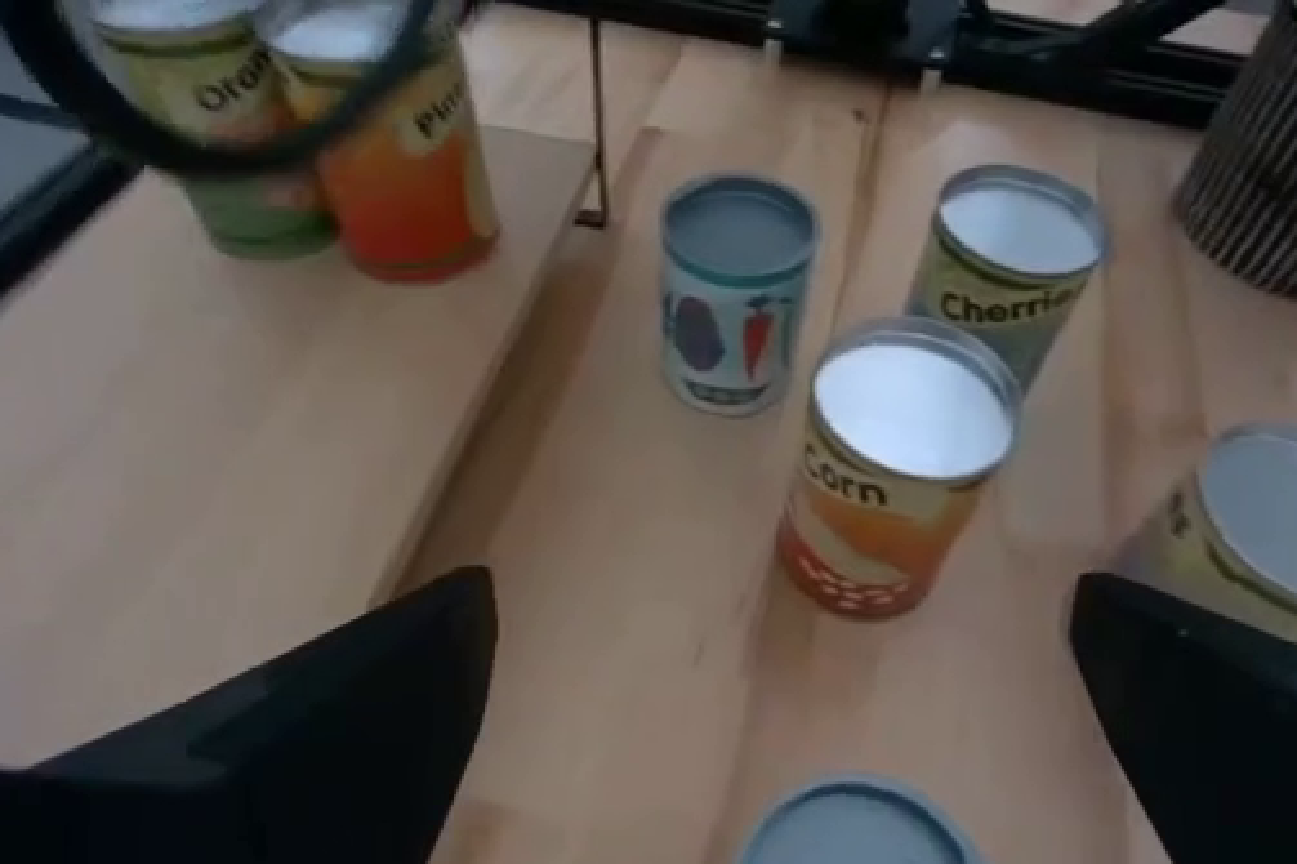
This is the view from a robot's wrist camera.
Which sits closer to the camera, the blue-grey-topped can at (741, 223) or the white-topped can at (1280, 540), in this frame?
The white-topped can is nearer.
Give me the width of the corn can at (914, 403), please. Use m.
Roughly 0.062 meters.
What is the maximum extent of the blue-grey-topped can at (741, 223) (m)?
0.102 meters end to end.
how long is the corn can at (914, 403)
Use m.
Maybe 0.115 meters.
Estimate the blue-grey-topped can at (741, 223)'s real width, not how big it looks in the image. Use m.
Around 0.058 meters, I'd say.
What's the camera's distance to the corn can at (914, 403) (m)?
Roughly 0.271 meters from the viewpoint.
